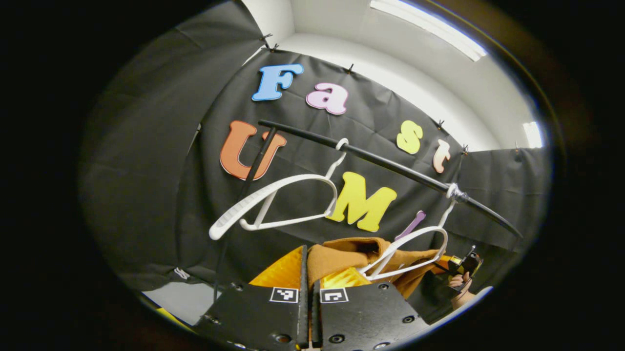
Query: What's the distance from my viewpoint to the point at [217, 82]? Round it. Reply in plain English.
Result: In this image, the depth of the point at [217, 82] is roughly 0.54 metres.
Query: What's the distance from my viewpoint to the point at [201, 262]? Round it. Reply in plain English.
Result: In this image, the depth of the point at [201, 262] is roughly 0.68 metres.
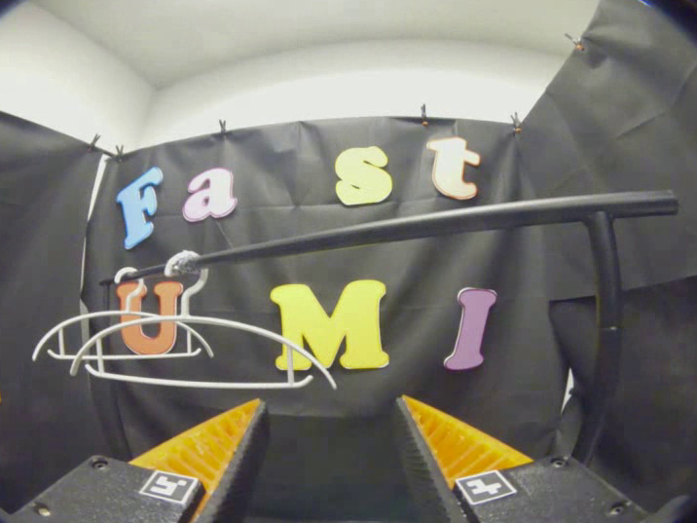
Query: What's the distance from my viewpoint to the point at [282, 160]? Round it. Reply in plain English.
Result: In this image, the depth of the point at [282, 160] is roughly 1.03 metres.
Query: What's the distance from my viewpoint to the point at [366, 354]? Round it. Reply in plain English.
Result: In this image, the depth of the point at [366, 354] is roughly 0.88 metres.
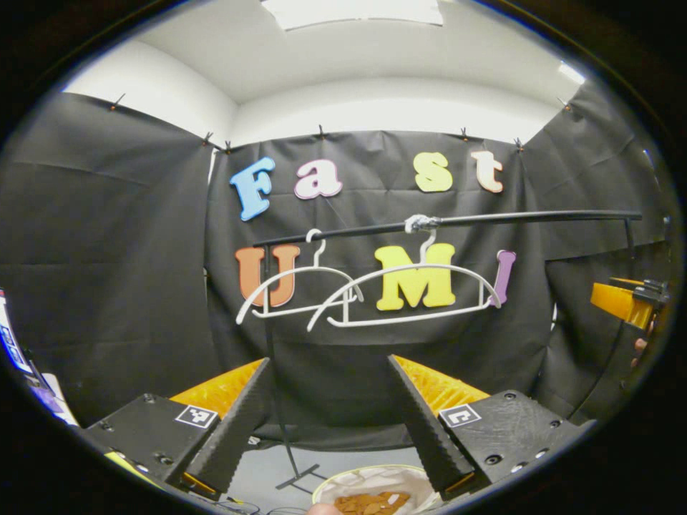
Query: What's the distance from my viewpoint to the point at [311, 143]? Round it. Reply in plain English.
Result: In this image, the depth of the point at [311, 143] is roughly 1.00 metres.
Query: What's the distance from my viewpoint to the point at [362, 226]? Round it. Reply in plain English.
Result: In this image, the depth of the point at [362, 226] is roughly 0.90 metres.
